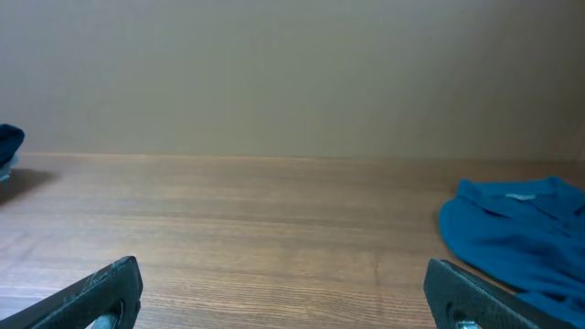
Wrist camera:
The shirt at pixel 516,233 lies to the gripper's right.
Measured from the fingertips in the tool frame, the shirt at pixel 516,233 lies 28.1 cm to the right, 15.9 cm down and 22.6 cm forward.
